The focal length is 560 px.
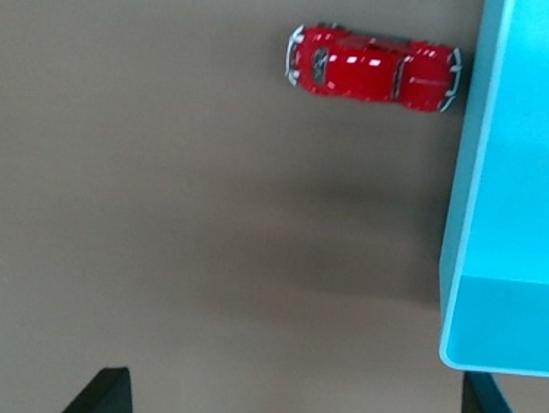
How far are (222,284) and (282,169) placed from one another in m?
0.117

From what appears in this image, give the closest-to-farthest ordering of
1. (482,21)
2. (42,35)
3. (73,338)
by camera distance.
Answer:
1. (482,21)
2. (42,35)
3. (73,338)

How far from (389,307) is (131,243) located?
0.218 m

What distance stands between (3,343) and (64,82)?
10.36 inches

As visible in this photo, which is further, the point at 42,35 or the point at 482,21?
the point at 42,35

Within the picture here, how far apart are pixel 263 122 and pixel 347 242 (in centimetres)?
11.5

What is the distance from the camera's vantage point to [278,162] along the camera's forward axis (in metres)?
0.424

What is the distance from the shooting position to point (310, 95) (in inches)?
15.69

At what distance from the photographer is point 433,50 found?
1.155 ft

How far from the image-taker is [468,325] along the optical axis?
38.5 centimetres

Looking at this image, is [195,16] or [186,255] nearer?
[195,16]

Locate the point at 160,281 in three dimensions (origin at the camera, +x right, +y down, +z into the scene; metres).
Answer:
(-0.094, 0.062, 0.487)

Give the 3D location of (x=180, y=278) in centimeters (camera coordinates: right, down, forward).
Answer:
(-7.6, 5.9, 48.2)

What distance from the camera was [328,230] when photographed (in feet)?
1.448

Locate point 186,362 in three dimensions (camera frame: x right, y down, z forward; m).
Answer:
(-0.077, 0.139, 0.521)

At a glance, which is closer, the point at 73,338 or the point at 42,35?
the point at 42,35

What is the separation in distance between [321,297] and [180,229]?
12.7 centimetres

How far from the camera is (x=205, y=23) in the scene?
38.8 cm

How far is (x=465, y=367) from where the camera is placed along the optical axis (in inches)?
13.77

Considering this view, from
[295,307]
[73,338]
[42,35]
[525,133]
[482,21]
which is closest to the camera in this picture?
[482,21]

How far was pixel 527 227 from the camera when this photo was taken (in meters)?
0.412

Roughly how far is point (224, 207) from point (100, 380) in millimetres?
303

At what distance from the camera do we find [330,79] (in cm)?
35.7
